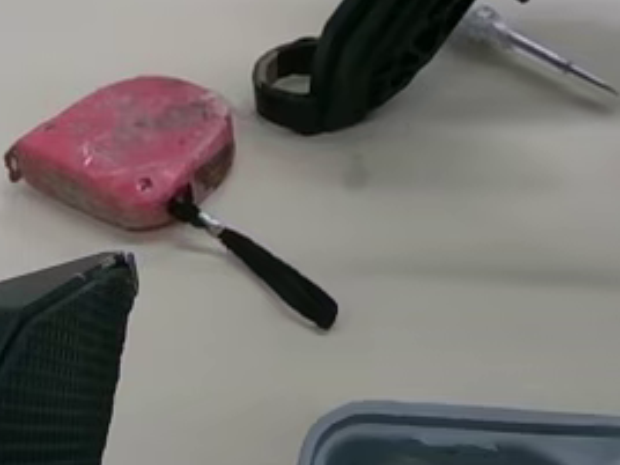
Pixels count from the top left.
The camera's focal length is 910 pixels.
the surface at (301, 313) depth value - 27 centimetres.
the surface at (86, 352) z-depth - 9 centimetres.
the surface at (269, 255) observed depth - 28 centimetres.
